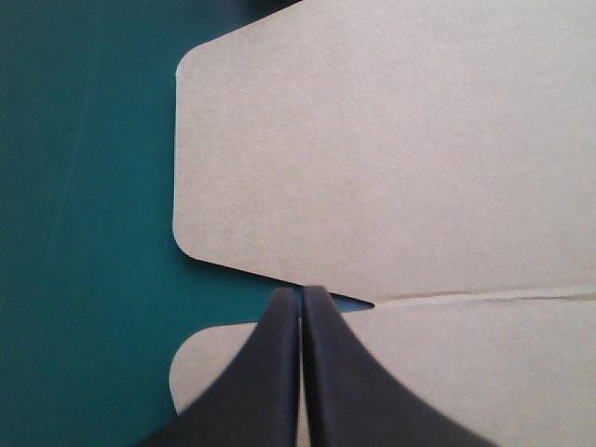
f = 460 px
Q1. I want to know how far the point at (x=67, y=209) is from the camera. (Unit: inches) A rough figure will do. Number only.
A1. 10

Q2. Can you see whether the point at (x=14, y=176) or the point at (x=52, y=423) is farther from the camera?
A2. point at (x=14, y=176)

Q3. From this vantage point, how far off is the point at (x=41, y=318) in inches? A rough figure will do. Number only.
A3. 9

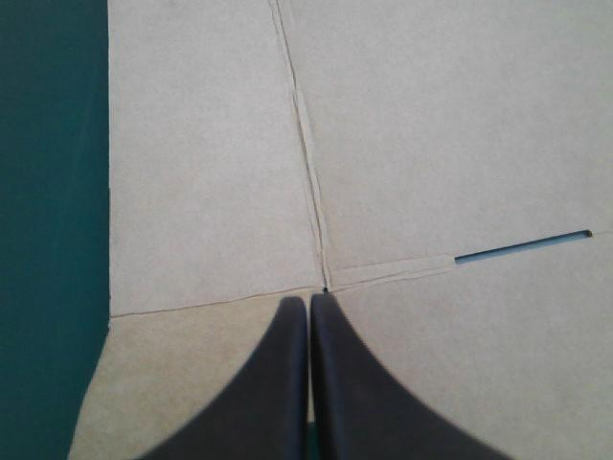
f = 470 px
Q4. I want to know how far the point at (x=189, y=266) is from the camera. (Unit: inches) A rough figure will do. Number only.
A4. 9

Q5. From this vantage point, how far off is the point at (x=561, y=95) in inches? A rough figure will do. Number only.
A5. 9

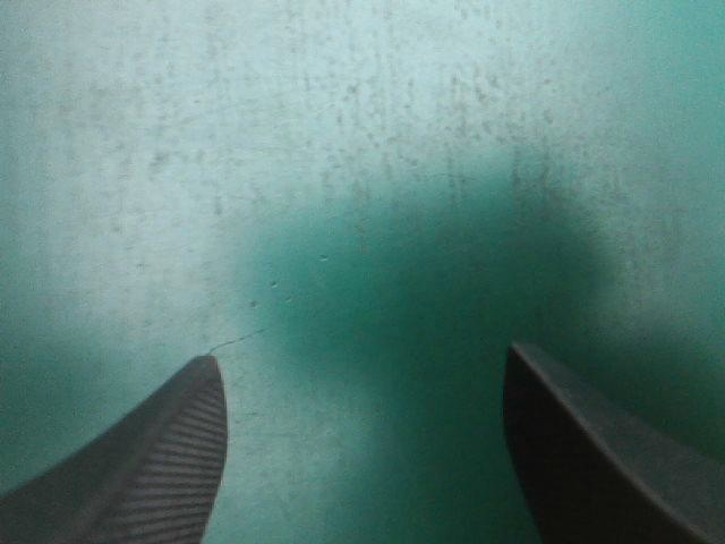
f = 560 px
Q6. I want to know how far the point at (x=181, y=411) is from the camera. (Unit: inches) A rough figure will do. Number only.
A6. 4

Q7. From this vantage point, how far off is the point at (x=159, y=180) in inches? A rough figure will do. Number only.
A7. 9

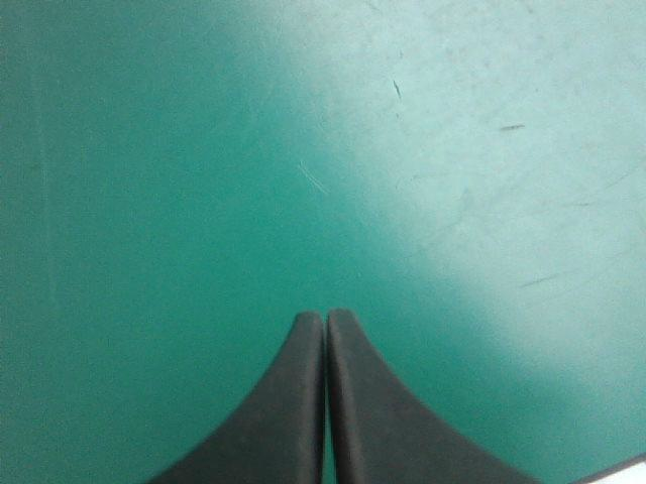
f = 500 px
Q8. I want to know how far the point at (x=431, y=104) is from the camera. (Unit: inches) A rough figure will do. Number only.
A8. 8

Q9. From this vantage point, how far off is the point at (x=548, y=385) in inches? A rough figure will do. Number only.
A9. 7

